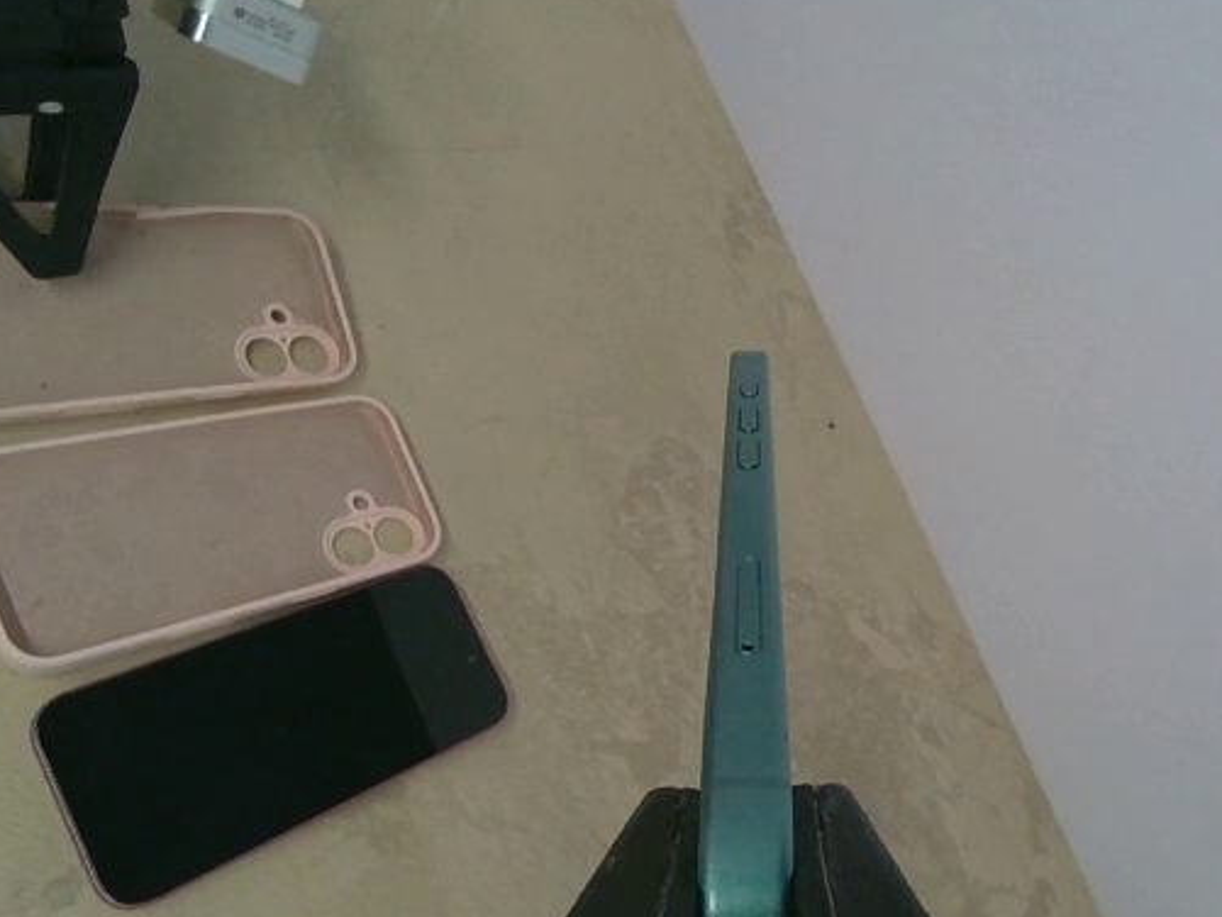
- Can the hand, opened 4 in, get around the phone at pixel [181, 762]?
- Yes.
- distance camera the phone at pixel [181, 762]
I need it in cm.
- Approximately 30.4 cm.
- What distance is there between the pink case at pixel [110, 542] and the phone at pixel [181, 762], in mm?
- 79 mm
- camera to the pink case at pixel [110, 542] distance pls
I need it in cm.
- That's 31.9 cm.
